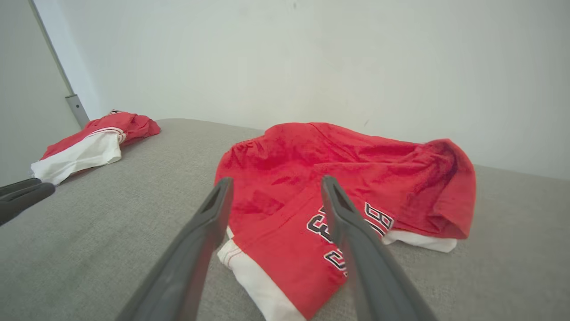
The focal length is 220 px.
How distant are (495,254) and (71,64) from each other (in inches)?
54.79

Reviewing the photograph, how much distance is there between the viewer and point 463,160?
0.590 feet

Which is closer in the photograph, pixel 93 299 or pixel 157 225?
pixel 93 299

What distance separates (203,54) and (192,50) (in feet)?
0.143

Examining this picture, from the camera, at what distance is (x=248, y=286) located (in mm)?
161

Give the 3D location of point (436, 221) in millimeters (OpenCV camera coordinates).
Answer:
(128, 38, 181)

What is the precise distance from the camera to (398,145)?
9.33 inches

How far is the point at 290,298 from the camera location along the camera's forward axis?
5.86 inches

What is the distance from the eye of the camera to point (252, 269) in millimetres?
167

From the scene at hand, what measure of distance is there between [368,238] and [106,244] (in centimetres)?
27.9

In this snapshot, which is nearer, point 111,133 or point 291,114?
point 111,133

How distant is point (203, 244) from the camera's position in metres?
0.074

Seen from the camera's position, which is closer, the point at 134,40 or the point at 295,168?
the point at 295,168

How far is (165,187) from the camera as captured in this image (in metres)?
0.298

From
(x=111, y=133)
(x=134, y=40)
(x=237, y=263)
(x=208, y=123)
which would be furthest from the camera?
(x=134, y=40)

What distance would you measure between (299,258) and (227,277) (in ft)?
0.232

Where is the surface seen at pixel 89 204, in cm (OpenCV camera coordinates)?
(-26.8, 3.9, 28.5)

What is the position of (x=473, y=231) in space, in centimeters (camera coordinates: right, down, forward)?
(18.7, 5.5, 21.0)

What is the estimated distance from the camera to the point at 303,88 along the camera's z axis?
56.0cm

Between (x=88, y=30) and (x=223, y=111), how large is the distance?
0.682 meters

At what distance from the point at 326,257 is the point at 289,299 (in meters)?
0.041

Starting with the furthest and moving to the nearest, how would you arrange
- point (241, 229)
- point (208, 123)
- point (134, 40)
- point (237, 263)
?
point (134, 40) > point (208, 123) > point (241, 229) > point (237, 263)

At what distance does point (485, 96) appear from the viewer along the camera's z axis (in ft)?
1.360
